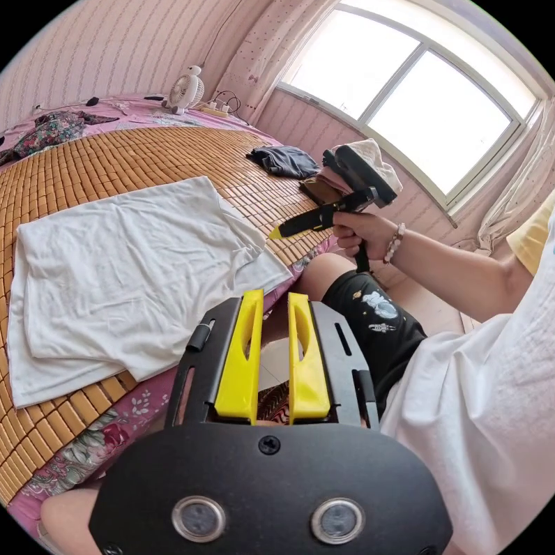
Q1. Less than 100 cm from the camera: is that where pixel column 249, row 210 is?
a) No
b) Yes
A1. b

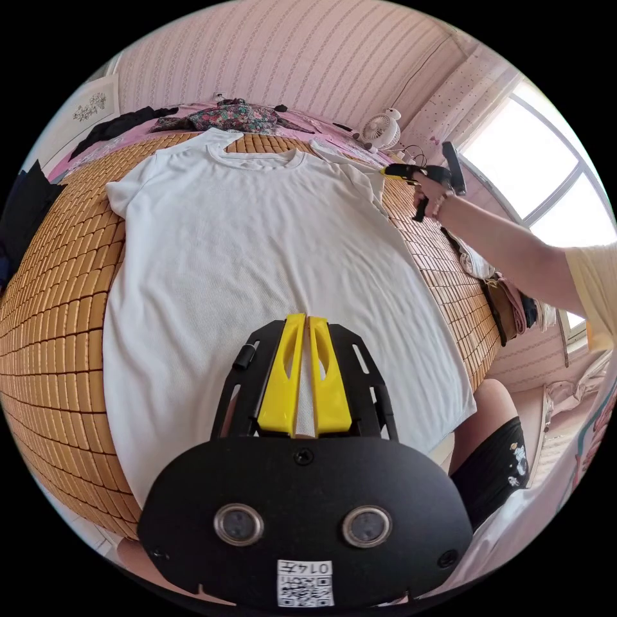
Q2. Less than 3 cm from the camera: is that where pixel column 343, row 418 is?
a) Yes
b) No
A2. b

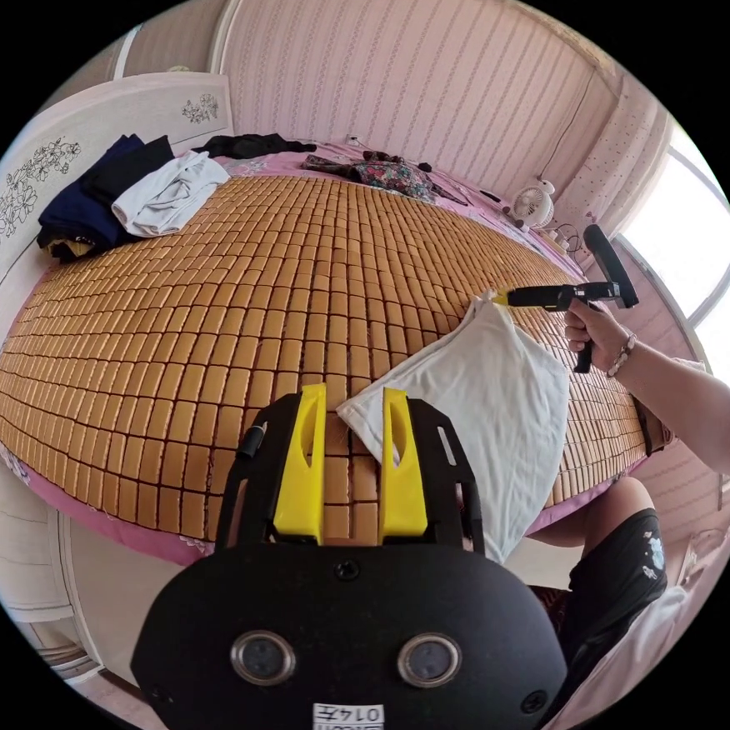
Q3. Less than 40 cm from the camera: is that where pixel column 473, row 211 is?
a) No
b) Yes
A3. a

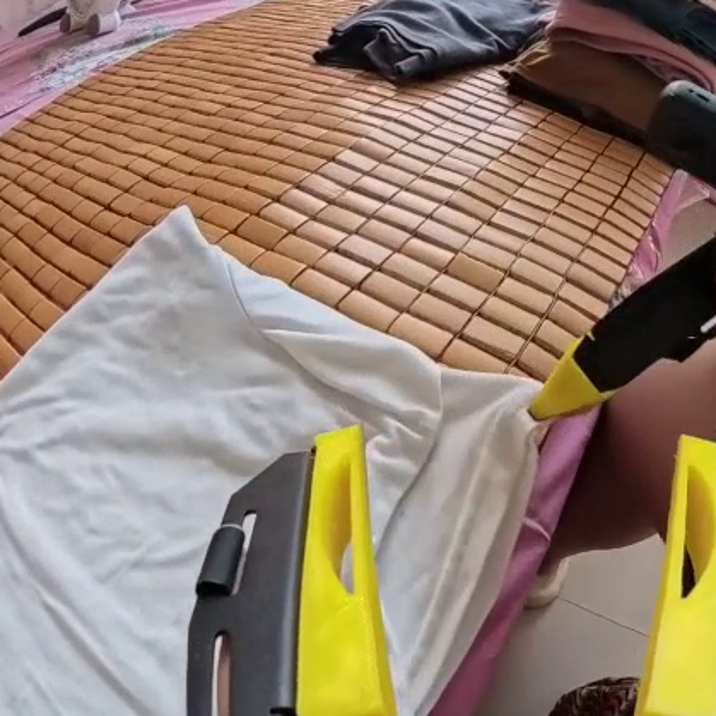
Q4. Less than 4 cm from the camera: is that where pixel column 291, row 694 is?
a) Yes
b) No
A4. b

